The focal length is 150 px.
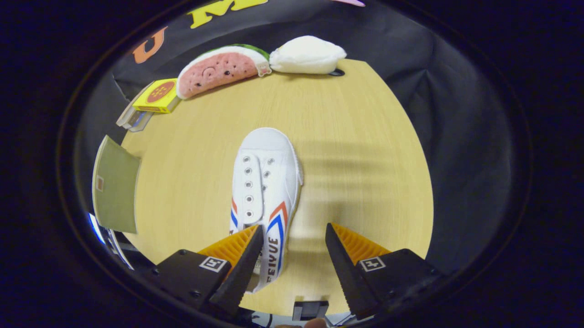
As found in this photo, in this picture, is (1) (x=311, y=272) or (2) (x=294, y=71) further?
(2) (x=294, y=71)

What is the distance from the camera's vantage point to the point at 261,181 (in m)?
0.162

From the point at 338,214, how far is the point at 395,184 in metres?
0.102

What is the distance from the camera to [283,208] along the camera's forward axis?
5.89 inches

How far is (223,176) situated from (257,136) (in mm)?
95

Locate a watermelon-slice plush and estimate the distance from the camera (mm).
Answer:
[221,69], 249 mm

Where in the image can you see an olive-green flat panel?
(116, 187)

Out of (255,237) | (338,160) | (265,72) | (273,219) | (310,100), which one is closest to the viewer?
(255,237)

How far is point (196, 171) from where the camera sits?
225 mm

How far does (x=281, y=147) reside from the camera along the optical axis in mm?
179

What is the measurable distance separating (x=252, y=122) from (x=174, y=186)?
220mm

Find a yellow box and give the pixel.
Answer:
[157, 96]

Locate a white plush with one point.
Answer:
(306, 56)

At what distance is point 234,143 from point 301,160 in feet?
0.408

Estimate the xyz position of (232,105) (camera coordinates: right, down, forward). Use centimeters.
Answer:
(-14.6, -16.4, 28.8)

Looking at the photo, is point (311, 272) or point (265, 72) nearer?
point (311, 272)

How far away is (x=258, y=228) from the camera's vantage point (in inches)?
5.25

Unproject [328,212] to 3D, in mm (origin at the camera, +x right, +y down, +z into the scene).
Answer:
(42, 68, 179)

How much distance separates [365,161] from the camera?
0.668 ft

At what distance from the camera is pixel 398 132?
0.219 m

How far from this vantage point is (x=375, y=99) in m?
0.260
